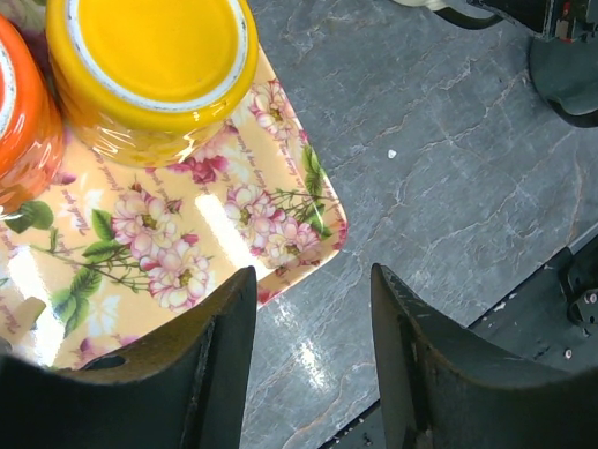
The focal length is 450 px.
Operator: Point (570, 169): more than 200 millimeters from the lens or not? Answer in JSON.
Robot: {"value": true}
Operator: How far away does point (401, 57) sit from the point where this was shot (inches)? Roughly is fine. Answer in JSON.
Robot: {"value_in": 13}
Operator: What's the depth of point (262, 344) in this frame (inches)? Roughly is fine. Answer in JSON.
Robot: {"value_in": 11}
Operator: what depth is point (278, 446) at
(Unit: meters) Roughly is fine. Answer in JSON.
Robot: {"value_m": 0.29}
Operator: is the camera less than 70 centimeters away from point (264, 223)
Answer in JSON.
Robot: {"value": true}
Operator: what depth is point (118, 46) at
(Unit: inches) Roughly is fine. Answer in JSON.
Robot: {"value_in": 7}
